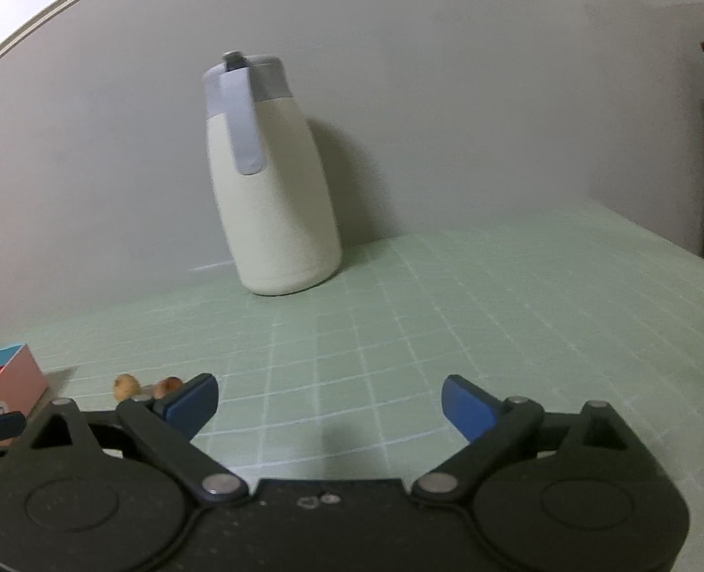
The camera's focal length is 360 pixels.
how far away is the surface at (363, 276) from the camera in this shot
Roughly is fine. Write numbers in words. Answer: forty-one centimetres
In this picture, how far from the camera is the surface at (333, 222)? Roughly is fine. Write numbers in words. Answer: forty-two centimetres
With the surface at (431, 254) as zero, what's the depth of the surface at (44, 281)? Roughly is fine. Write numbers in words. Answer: seven centimetres
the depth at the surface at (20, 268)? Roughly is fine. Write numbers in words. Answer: forty-nine centimetres
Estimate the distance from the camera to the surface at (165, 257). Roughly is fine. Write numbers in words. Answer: fifty-one centimetres
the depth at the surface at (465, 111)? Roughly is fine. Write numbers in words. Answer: forty-seven centimetres
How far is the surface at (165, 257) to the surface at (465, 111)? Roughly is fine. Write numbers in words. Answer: fifty centimetres
